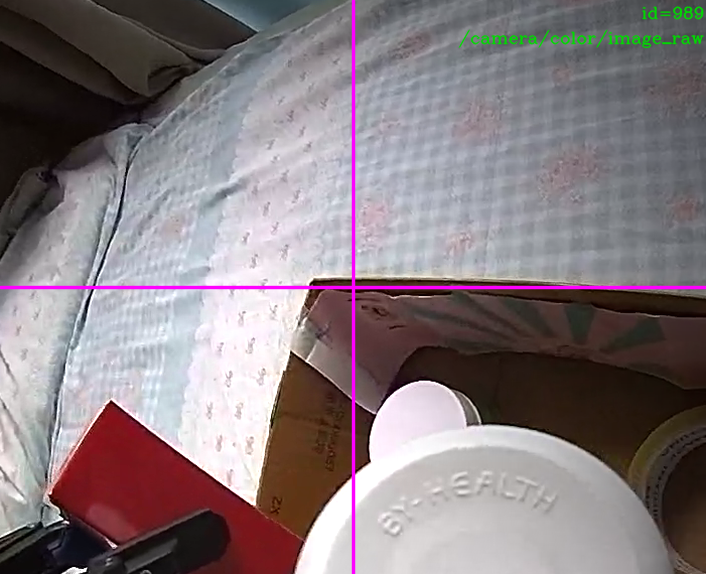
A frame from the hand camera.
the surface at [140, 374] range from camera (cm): 71.3
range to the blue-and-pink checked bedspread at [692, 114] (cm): 37.0
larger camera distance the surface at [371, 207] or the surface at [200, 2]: surface at [200, 2]
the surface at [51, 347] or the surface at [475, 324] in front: surface at [475, 324]
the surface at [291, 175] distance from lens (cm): 63.8
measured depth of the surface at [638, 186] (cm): 37.5
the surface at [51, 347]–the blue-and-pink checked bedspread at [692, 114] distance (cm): 83.9
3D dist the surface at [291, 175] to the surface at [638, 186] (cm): 36.3
